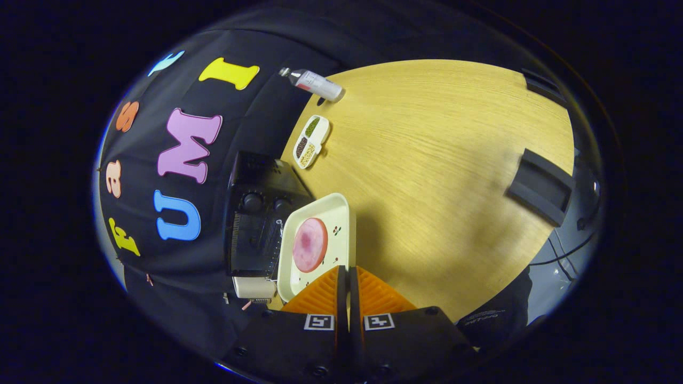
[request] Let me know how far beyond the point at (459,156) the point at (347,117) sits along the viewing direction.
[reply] The front-to-back separation from the point at (459,156) back to the point at (347,117) is 18.4 cm.
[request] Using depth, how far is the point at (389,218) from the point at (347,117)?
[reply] From the point at (389,218) to the point at (347,117) it is 26.8 cm.
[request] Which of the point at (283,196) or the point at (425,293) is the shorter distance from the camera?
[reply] In the depth comparison of the point at (283,196) and the point at (425,293), the closer one is the point at (425,293).
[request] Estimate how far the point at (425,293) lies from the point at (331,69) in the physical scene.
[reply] The 3D distance between the point at (331,69) and the point at (425,293) comes to 108.1 cm.
